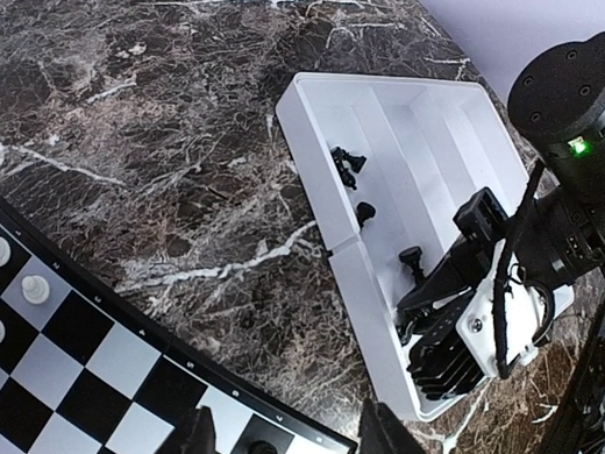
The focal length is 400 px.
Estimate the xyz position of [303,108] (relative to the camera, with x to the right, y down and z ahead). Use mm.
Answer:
(1, -87, 287)

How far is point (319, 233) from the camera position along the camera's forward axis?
0.993 feet

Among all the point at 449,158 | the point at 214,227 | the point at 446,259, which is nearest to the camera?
the point at 446,259

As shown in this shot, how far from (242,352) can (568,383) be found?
0.40m

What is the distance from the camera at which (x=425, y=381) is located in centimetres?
18.2

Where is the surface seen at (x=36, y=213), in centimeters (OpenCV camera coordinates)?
(-16.9, -0.7, 21.5)

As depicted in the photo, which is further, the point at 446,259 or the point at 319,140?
the point at 319,140

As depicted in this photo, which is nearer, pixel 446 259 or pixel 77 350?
pixel 77 350

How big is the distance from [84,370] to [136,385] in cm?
3.1

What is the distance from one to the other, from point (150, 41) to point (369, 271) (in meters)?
0.26

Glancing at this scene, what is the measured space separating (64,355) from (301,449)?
15.2cm

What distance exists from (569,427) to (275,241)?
418 mm

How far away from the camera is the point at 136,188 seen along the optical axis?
0.25 m

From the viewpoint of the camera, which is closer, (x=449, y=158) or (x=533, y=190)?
(x=533, y=190)

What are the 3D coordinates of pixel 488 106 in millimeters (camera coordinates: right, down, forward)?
(219, -138, 419)

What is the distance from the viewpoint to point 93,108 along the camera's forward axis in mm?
255

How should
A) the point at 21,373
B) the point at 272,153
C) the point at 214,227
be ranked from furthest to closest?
the point at 272,153
the point at 214,227
the point at 21,373

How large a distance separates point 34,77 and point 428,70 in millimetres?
431

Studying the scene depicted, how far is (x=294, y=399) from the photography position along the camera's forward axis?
25.0 cm

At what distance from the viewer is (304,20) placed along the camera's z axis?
0.39 m

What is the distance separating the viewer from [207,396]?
0.697 feet

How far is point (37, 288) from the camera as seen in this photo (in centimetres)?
18.5

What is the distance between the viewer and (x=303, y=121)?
291 mm
